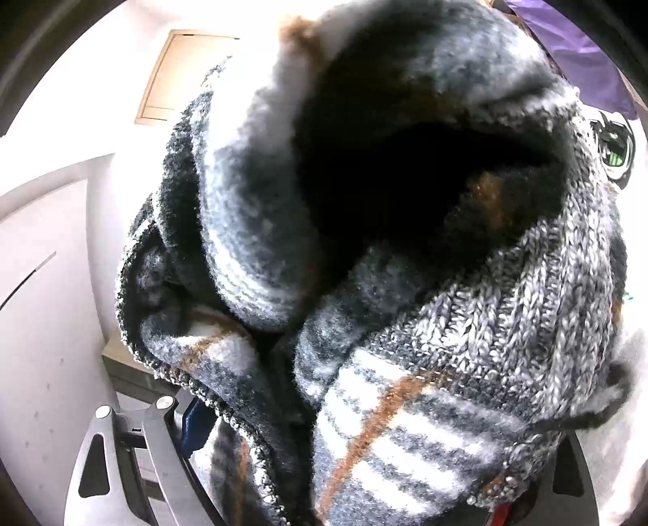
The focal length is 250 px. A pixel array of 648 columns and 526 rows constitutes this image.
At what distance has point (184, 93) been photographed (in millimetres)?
1315

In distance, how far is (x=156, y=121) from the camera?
136.1 cm
